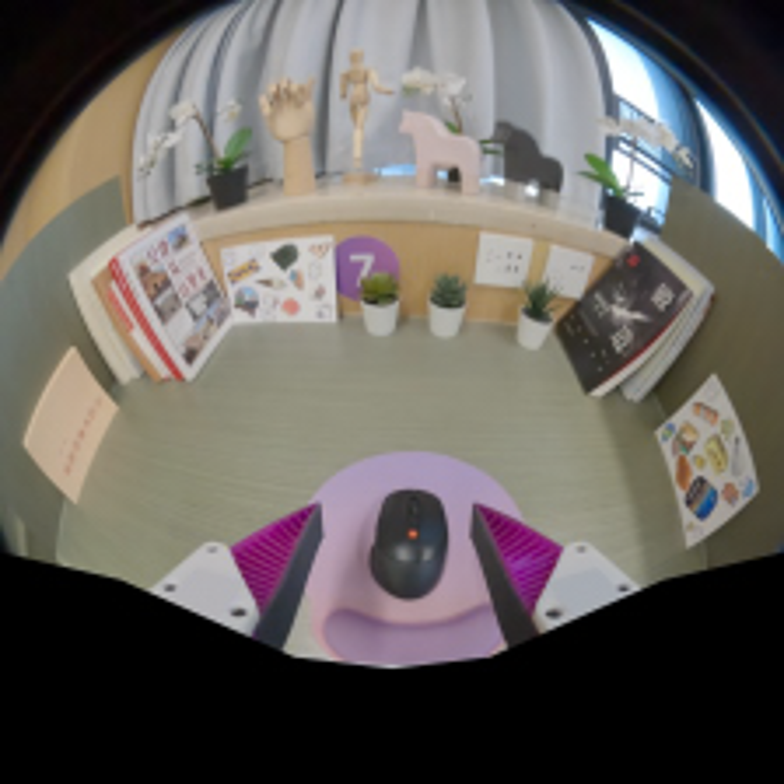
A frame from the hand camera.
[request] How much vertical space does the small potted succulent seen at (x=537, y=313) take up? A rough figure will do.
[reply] The small potted succulent seen at (x=537, y=313) stands 108 mm high.
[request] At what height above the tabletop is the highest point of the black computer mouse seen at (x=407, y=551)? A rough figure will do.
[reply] Measured up from the tabletop, the highest point of the black computer mouse seen at (x=407, y=551) is at 48 mm.
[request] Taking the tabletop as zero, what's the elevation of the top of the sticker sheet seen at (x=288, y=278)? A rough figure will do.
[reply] Measured up from the tabletop, the highest point of the sticker sheet seen at (x=288, y=278) is at 137 mm.
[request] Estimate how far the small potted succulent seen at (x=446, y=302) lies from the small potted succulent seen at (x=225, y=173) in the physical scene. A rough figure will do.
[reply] The distance separating the small potted succulent seen at (x=225, y=173) and the small potted succulent seen at (x=446, y=302) is roughly 460 mm.
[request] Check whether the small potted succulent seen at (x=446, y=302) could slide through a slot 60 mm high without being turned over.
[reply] nope
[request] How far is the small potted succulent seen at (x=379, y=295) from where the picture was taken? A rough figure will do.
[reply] The depth at the small potted succulent seen at (x=379, y=295) is 451 mm.
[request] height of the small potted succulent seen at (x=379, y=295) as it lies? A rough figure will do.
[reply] As it sits, the small potted succulent seen at (x=379, y=295) is 93 mm tall.
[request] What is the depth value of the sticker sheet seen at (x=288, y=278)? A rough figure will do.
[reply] As far as I can tell, the sticker sheet seen at (x=288, y=278) is 469 mm from the camera.
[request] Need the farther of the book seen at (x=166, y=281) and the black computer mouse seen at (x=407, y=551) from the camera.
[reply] Comparing the black computer mouse seen at (x=407, y=551) and the book seen at (x=166, y=281), the more distant object is the book.
